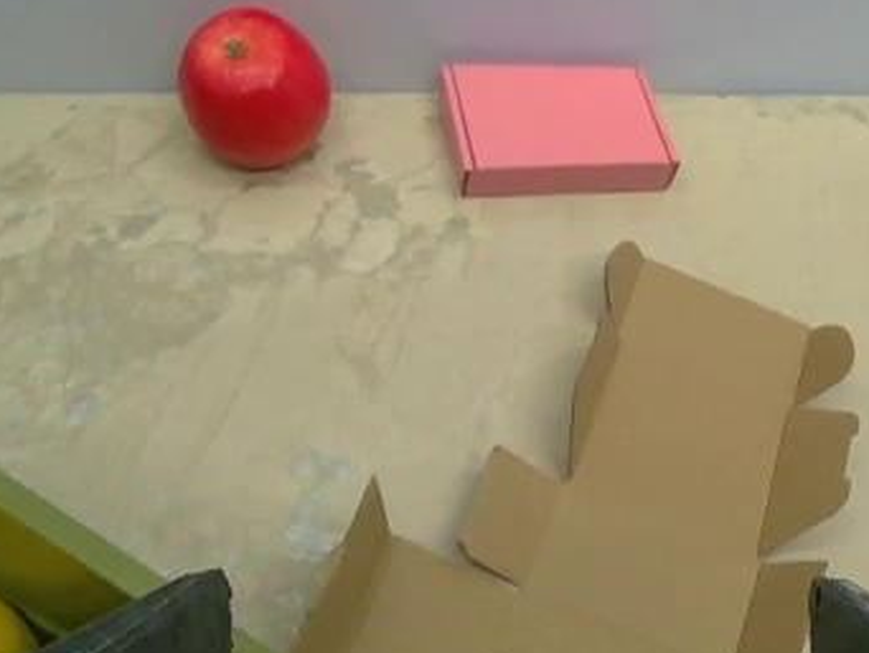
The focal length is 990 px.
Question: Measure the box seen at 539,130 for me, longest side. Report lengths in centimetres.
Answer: I'd guess 12.9 centimetres.

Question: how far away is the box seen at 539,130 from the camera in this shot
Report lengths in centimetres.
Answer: Roughly 57.0 centimetres from the viewpoint.

